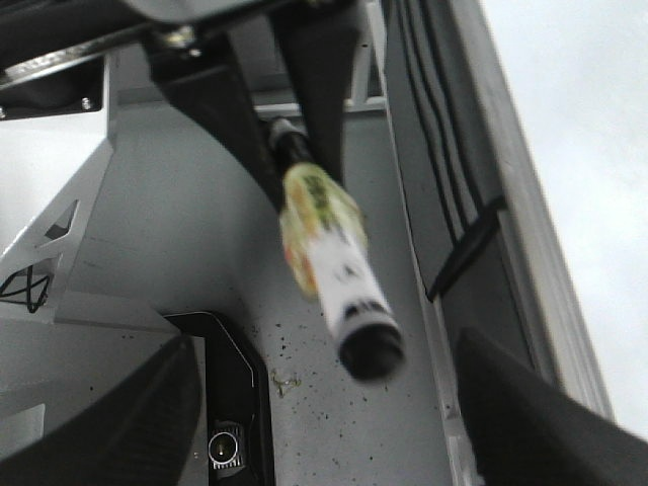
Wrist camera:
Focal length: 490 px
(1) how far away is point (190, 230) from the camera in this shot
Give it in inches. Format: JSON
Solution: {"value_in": 46}
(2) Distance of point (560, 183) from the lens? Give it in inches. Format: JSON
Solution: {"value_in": 10}
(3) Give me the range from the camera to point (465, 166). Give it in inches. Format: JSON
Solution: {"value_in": 18}
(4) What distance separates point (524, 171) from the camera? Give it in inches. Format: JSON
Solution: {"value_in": 11}
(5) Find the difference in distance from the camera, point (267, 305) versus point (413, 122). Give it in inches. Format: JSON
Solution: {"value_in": 19}
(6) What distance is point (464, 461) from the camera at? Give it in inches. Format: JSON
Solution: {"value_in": 23}
